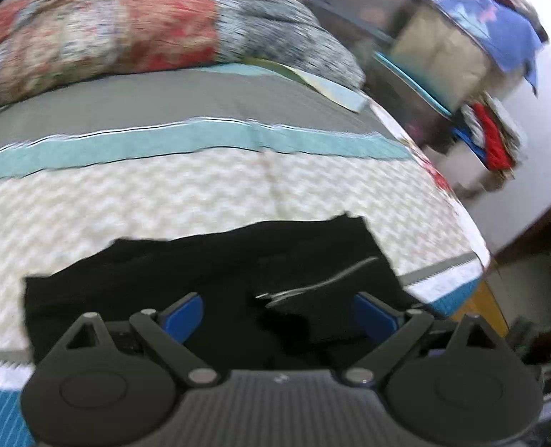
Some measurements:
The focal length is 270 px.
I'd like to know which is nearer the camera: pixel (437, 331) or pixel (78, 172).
Pixel (437, 331).
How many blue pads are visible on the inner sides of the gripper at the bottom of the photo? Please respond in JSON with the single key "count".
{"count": 2}
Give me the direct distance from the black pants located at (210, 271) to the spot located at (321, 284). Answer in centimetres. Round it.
~12 centimeters.
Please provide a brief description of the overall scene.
A black garment lies on a bed covered with pale patterned fabric, teal bands, a grey section and a multicoloured patterned area. A black gripper extends into view from the bottom of the photo. Assorted fabrics or clothes appear out of focus beside the bed at the upper right.
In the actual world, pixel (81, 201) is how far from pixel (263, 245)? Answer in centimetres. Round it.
~26 centimeters.
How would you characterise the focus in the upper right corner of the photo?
The upper right corner is noticeably blurred.
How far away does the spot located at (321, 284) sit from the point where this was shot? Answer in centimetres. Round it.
~29 centimeters.
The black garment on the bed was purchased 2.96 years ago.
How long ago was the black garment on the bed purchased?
2.96 years ago
